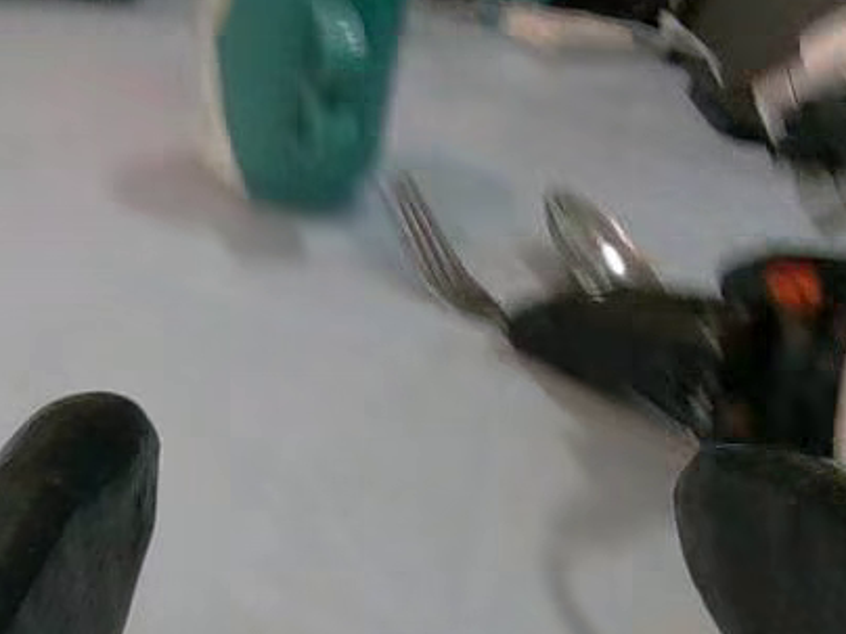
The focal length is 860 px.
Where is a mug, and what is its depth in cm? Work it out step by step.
Pixel: (308, 59)
Opposite edges: (212, 51), (390, 86)
Span in the image = sqrt((390 - 212)^2 + (86 - 51)^2) = 181 px
Real span ≈ 7.0 cm
Distance from the camera = focal length * real span / span in the image = 860 * 7.0 / 181 = 33.3 cm
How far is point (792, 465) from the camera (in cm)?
8.6
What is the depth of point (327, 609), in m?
0.19
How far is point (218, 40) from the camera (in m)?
0.33
